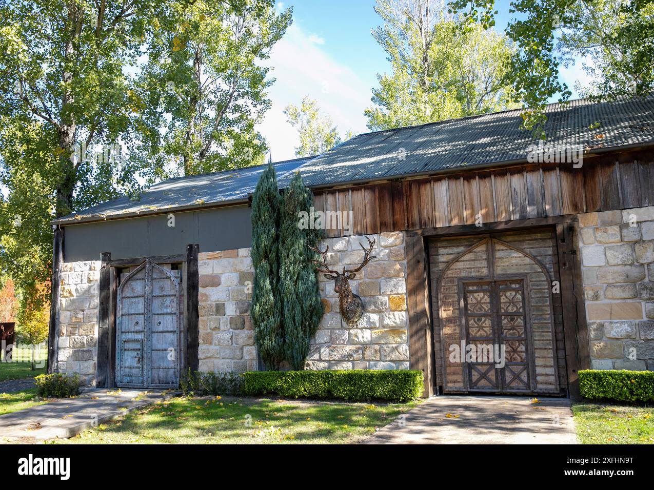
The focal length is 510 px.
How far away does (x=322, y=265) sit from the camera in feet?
34.1

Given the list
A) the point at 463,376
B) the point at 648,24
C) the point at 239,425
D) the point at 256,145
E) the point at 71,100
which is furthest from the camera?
the point at 256,145

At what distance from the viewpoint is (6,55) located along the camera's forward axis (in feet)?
47.3

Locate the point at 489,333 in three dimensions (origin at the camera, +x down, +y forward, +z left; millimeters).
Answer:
(1663, 9547, -3039)

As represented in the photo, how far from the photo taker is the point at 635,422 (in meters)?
6.58

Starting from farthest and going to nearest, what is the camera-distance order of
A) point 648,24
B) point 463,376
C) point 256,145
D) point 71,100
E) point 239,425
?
point 256,145, point 71,100, point 648,24, point 463,376, point 239,425

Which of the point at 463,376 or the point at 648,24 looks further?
the point at 648,24

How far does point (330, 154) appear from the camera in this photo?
13945mm

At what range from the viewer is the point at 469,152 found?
1023 cm

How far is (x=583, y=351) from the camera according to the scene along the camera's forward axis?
8433mm

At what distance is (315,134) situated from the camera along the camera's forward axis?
111 feet

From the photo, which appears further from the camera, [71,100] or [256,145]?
[256,145]

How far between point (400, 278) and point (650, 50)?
8.02m

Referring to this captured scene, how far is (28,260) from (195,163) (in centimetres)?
901

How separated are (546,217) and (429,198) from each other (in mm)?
2102

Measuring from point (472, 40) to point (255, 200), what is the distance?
20.8m

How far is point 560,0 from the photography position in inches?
410

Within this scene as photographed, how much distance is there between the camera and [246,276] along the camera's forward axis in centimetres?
1110

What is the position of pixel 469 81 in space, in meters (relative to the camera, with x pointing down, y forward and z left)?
(-8.75, 27.25, -7.61)

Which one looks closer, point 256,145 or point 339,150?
point 339,150

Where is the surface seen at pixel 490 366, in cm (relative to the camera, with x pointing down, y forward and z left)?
(227, 955, -305)

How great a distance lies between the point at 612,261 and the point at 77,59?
15.7 m
